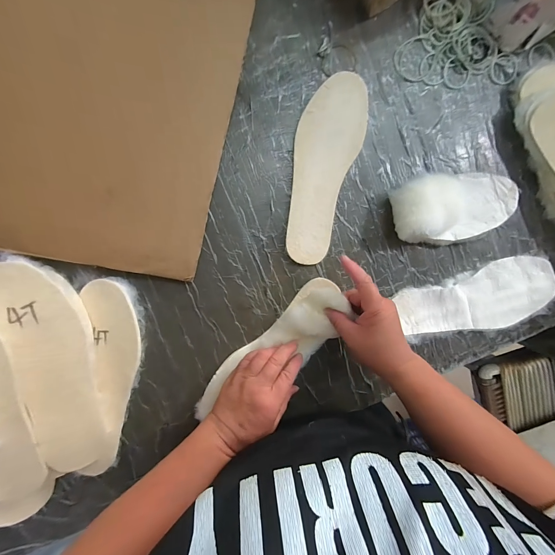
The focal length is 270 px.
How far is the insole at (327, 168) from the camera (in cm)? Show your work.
Endpoints: (350, 71), (289, 257)
Real span: about 27.3 cm
Span in pixels = sqrt((350 - 289)^2 + (257 - 71)^2) = 196 px
Distance = focal length * real span / span in pixels = 270 * 27.3 / 196 = 37.6 cm
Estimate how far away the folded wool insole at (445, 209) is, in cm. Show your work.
Endpoints: (389, 201), (519, 198)
Real span: about 18.2 cm
Span in pixels = sqrt((519 - 389)^2 + (201 - 198)^2) = 130 px
Distance = focal length * real span / span in pixels = 270 * 18.2 / 130 = 37.8 cm
